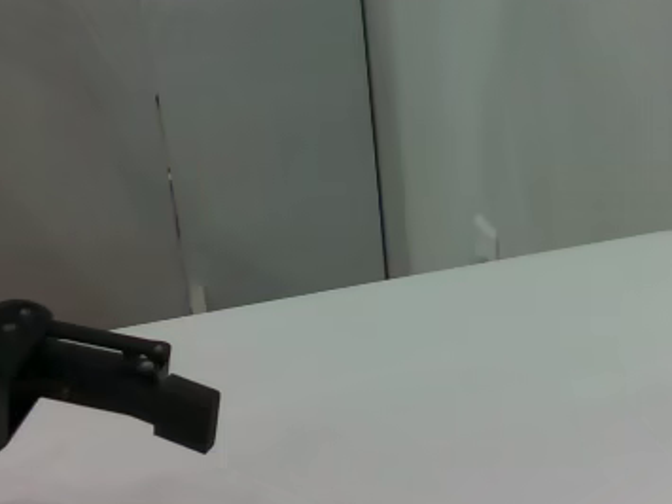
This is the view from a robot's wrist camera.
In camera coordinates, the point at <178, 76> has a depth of 5.3 ft.
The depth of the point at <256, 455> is 1.8 ft.
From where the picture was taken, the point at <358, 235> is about 5.7 ft away.
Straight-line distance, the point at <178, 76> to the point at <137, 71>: 0.2 ft.
